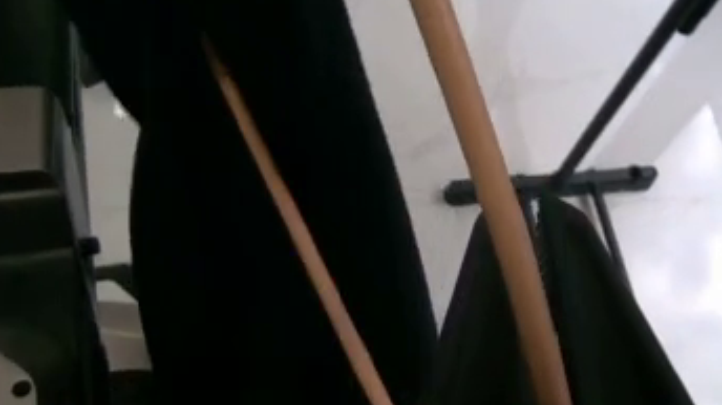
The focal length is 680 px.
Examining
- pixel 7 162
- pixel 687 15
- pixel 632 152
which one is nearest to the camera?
pixel 7 162

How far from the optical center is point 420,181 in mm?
1211

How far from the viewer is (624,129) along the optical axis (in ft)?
4.193

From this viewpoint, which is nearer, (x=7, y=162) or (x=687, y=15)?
(x=7, y=162)

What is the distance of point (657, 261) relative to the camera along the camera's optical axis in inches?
45.37

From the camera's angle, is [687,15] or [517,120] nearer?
[687,15]

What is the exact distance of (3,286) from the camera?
353mm

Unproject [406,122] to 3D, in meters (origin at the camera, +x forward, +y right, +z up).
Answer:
(1.264, 0.088, 0.146)

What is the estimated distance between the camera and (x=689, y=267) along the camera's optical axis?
3.764ft

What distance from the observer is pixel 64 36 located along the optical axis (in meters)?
0.395

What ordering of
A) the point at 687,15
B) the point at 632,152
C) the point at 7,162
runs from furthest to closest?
1. the point at 632,152
2. the point at 687,15
3. the point at 7,162

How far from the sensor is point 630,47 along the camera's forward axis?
4.507 ft

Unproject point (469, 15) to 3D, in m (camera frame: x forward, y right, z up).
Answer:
(1.394, 0.226, 0.383)

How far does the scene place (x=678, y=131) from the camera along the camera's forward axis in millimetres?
1281

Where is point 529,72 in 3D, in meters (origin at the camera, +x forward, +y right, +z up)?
(1.331, 0.339, 0.259)

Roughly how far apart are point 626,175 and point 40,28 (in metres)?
1.033

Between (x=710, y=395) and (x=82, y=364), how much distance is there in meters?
1.028

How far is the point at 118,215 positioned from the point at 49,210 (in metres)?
0.781

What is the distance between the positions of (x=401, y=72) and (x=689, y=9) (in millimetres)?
621

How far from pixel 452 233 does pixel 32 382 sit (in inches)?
35.41

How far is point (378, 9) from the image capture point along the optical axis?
1.382 meters

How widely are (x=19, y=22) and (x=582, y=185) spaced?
0.978 metres
